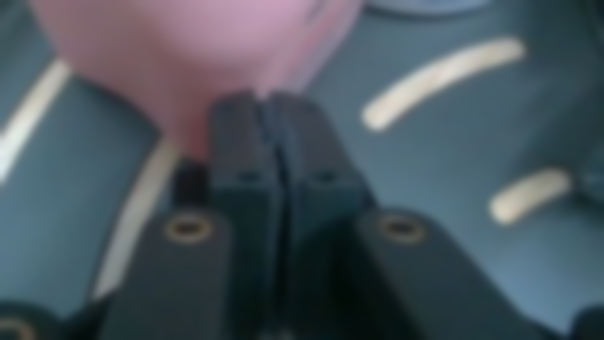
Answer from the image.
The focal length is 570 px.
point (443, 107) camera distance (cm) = 16.9
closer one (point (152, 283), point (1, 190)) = point (152, 283)
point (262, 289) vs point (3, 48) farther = point (3, 48)
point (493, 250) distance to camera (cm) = 15.8
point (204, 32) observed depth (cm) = 10.4
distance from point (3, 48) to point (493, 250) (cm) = 14.6
